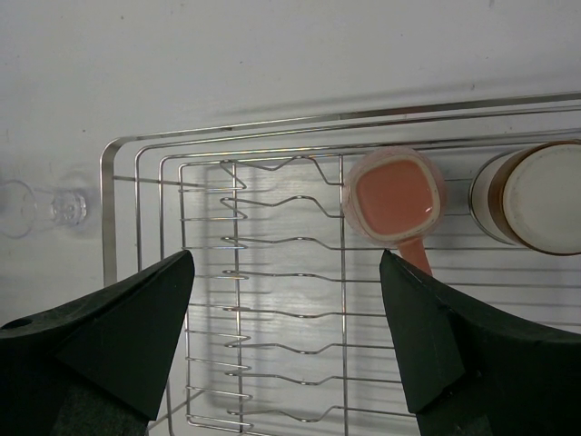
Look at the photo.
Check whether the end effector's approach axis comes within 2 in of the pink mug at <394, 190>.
No
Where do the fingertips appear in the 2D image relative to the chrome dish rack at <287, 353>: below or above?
In the 2D image, the fingertips are above the chrome dish rack at <287, 353>.
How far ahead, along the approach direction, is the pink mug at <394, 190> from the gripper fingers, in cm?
Around 6.8 cm forward.
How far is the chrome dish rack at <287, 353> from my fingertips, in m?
That's about 0.258 m.
